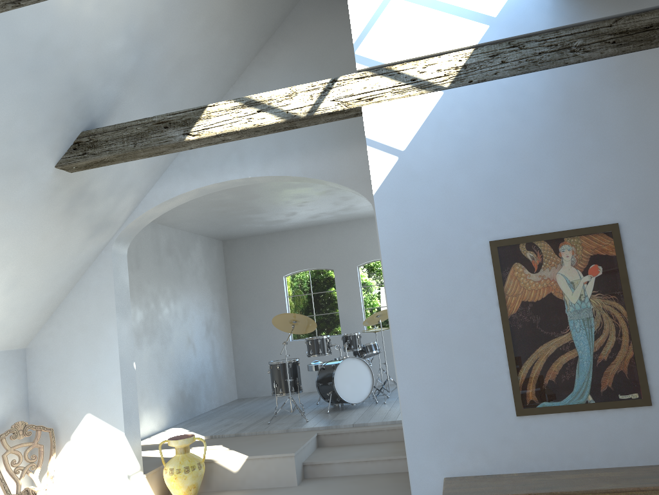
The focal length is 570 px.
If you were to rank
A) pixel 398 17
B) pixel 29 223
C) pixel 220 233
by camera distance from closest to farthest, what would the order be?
1. pixel 398 17
2. pixel 29 223
3. pixel 220 233

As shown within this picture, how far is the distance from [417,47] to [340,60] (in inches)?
62.3

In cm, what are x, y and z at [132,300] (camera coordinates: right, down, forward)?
(-261, 70, 759)

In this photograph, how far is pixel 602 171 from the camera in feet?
11.1

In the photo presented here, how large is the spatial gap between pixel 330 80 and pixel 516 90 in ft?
3.95

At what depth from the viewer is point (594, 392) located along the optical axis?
328cm

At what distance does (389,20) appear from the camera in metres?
3.78

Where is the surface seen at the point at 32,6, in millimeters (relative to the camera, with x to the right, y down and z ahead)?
(-1705, -1383, 3275)

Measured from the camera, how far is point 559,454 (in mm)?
3297

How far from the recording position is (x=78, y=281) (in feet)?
18.2

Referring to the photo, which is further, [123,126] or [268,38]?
[268,38]

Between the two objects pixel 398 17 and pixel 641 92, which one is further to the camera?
pixel 398 17

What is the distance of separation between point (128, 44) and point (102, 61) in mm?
226

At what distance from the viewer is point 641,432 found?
3213 mm

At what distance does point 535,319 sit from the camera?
11.1ft

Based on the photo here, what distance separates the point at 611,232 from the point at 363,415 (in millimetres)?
4515

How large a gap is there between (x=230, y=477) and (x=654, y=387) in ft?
13.5

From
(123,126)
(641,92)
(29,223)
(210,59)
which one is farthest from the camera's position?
(210,59)

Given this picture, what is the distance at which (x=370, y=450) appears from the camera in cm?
606

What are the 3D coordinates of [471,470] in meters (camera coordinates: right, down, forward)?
(0.84, 1.32, 3.39)

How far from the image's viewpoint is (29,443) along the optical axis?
525 cm

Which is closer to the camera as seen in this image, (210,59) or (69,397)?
(210,59)

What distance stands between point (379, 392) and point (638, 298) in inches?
213
